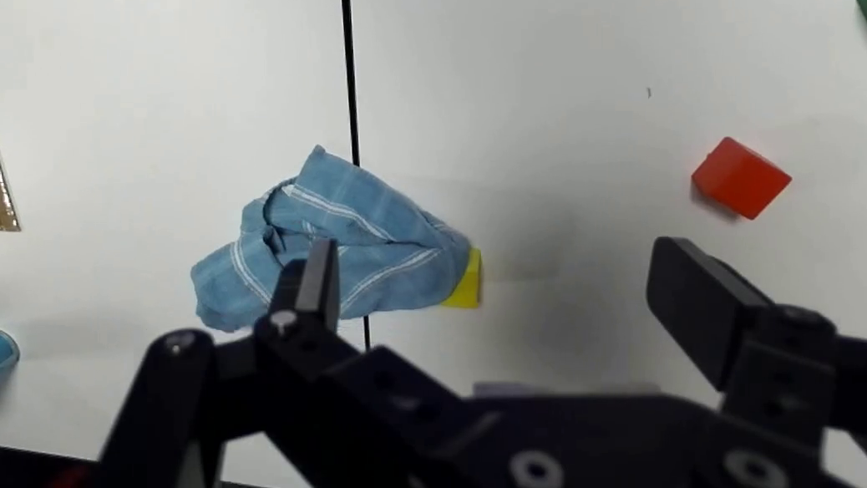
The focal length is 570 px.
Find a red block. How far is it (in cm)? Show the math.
Location: (742, 178)
Endpoints: (720, 209), (757, 153)
Apparent size = √((757 − 720)² + (209 − 153)²) = 67 px
Physical size ≈ 5.8 cm
Depth = focal length × physical size / apparent size = 570 × 5.8 / 67 = 49.3 cm
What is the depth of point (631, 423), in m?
0.08
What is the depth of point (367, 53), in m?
0.59
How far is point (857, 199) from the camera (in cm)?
54.0
